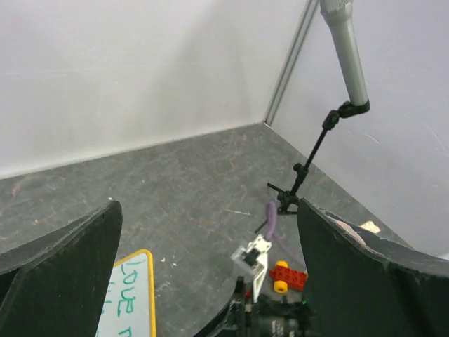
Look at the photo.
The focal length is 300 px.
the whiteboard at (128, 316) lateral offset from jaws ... 108 mm to the left.
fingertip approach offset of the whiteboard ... 22 mm.
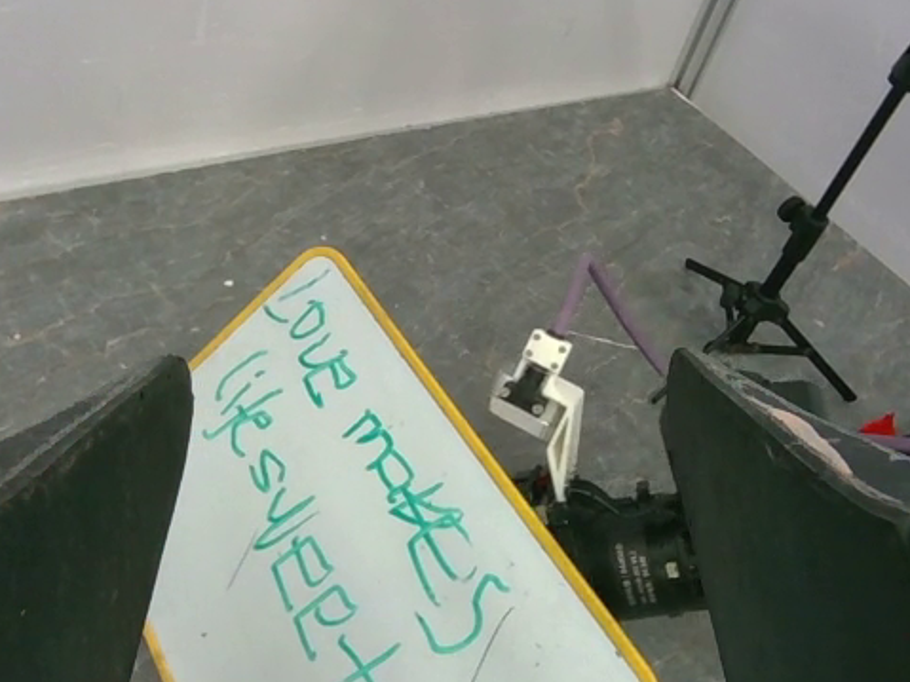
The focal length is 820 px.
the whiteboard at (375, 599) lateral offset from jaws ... 27 mm to the left.
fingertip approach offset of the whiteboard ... 45 mm.
